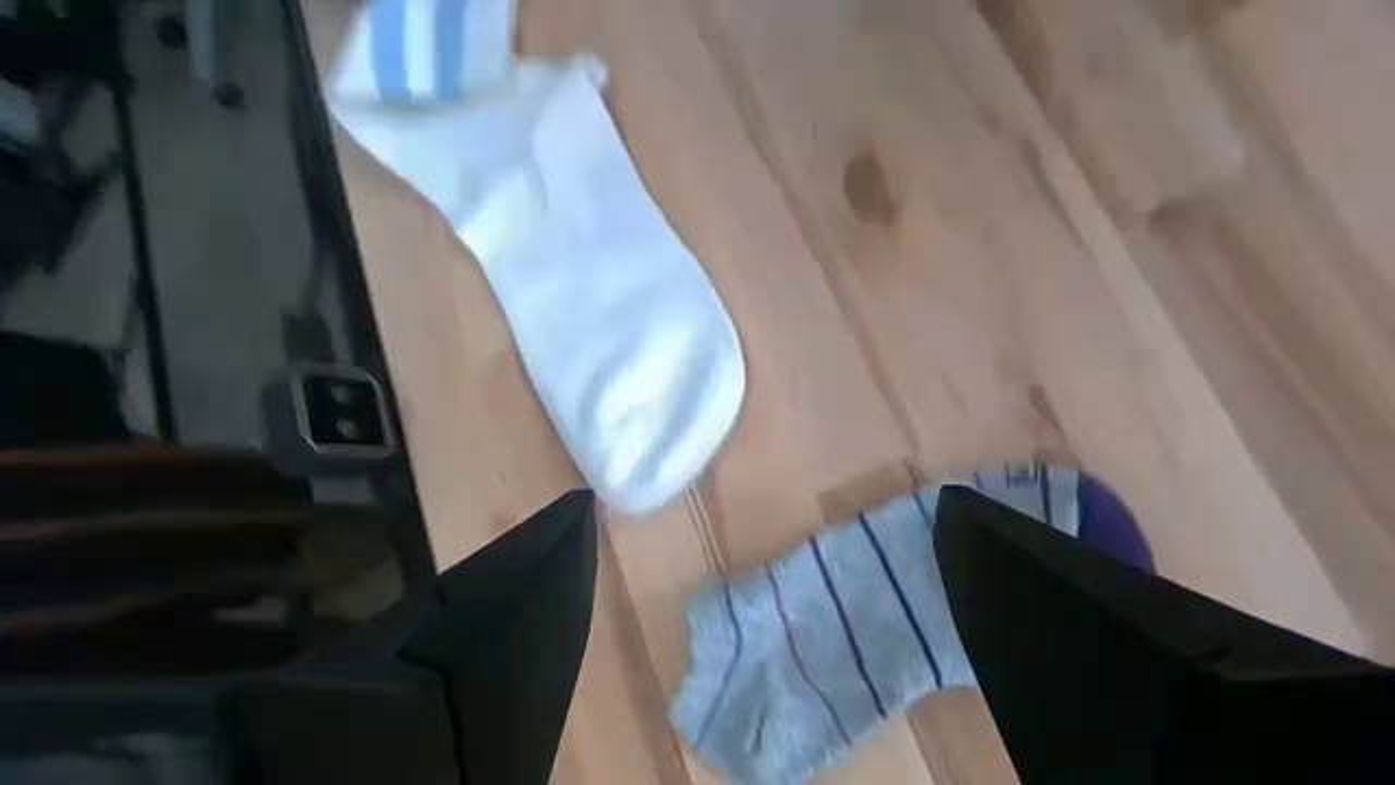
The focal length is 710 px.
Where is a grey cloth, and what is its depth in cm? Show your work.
Location: (825, 644)
Opposite edges: (839, 525), (921, 694)
Apparent size = sqrt((921 - 839)^2 + (694 - 525)^2) = 188 px
True size: about 6.0 cm
Distance from the camera = focal length * true size / apparent size = 710 * 6.0 / 188 = 22.7 cm
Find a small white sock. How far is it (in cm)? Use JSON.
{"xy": [515, 160], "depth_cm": 33.8}
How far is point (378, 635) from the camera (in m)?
0.062
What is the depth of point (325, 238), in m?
0.389
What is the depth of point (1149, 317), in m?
0.224
